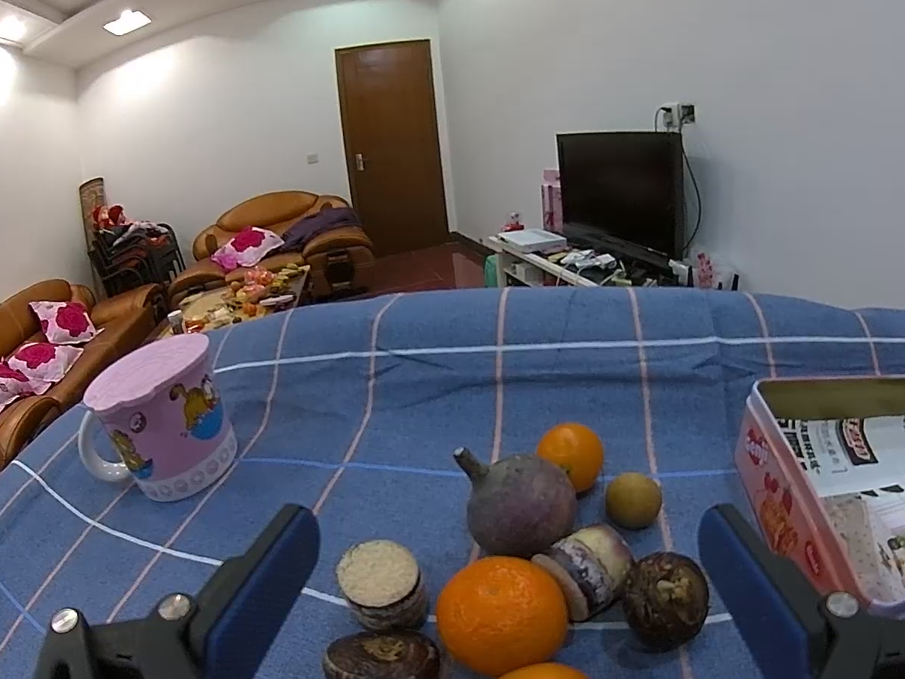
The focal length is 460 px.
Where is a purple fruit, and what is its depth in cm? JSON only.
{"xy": [522, 506], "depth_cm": 17.8}
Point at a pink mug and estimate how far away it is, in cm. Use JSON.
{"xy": [156, 401], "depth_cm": 21.2}
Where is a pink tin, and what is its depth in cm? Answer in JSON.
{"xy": [791, 516], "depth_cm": 16.4}
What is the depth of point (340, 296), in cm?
309.8
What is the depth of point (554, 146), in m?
2.29
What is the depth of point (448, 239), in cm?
443.9
